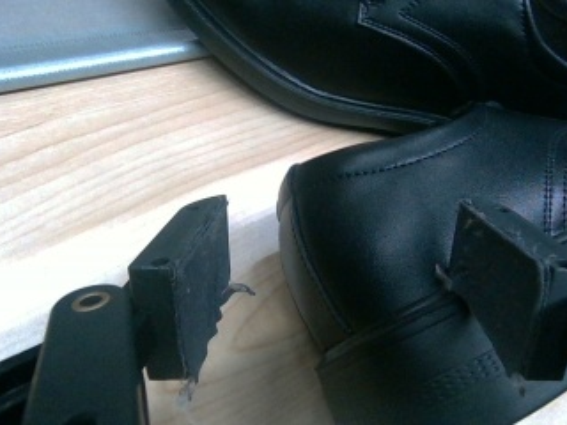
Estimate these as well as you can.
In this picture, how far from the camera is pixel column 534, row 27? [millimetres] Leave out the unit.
163

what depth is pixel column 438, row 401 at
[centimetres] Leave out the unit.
9.0

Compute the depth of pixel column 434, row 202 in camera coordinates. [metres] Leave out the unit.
0.116

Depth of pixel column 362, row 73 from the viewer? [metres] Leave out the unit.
0.199

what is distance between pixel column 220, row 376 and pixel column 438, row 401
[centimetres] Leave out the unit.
8.2

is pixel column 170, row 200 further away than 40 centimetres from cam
No

